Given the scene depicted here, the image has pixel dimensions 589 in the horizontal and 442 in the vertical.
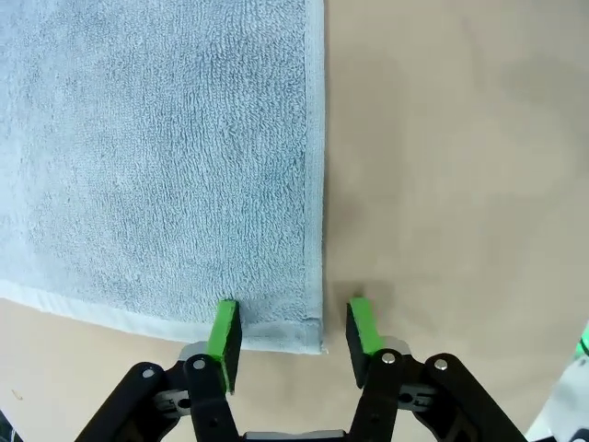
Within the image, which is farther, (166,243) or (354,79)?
(166,243)

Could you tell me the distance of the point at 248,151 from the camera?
13.2 cm

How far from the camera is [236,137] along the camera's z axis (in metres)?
0.131

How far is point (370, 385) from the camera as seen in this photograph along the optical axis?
9.0cm

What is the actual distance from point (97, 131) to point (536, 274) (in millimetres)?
227

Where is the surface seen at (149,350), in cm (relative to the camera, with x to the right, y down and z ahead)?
(-8.5, 7.3, 17.6)

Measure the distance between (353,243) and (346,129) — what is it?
0.158 feet

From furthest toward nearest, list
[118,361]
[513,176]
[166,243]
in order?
[118,361]
[166,243]
[513,176]

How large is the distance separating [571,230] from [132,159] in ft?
0.712

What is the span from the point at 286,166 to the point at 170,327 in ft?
0.352

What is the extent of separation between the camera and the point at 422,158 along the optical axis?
126 millimetres

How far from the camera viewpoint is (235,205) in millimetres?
141

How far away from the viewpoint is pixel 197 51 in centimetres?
12.0

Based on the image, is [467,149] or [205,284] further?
[205,284]

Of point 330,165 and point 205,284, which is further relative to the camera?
point 205,284

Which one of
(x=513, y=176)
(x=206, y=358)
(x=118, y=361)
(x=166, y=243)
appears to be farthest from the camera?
(x=118, y=361)

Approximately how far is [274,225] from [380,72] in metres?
0.076

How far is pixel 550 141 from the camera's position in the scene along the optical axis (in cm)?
11.6

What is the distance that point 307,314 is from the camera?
15.5 cm

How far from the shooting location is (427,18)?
10.7cm

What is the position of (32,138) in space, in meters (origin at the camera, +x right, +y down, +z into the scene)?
(-0.143, -0.048, 0.139)

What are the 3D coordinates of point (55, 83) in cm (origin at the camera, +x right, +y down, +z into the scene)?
(-12.1, -7.3, 12.8)

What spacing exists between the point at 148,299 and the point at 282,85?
0.411ft
